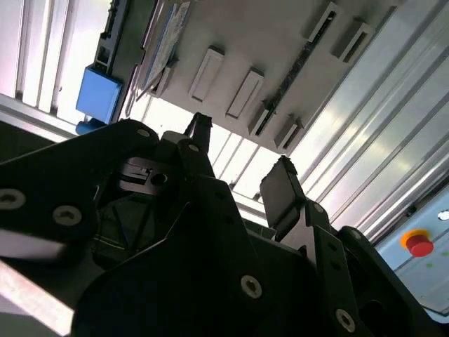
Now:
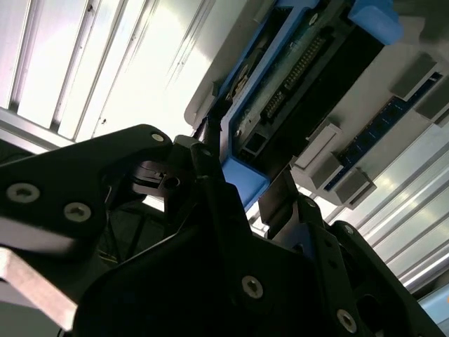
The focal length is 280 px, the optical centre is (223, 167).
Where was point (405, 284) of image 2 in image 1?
[364, 234]
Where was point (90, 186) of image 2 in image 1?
on the gripper
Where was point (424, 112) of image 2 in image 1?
[336, 53]
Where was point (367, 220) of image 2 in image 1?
[314, 167]
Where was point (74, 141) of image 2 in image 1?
[37, 110]
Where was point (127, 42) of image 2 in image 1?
[65, 13]
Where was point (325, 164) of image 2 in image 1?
[258, 113]
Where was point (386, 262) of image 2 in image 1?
[341, 211]
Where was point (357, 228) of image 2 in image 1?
[305, 177]
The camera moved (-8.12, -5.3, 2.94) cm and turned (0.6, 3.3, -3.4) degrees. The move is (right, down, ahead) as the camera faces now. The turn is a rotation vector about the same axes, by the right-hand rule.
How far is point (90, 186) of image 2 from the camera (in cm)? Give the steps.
Same point in image 1: it moves with the camera, so can't triangulate
Estimated depth ≈ 7.1 cm
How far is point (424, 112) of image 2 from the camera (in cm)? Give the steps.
Same point in image 1: (336, 53)
Lens distortion: small
Corrected for the turn = (336, 53) rotated by (-0.6, -3.3, 3.4) degrees = (323, 65)
Shift in x = 323 - 424 = -101 px
Pixels from centre = 323 - 223 = 100 px
Depth = (focal length * move right - pixels from centre * move ahead) / shift = (280 * (-8.12) - 100 * 2.94) / (-101) = (-2273.6 - 294) / (-101) = -2567.6 / (-101) = 25.4 cm
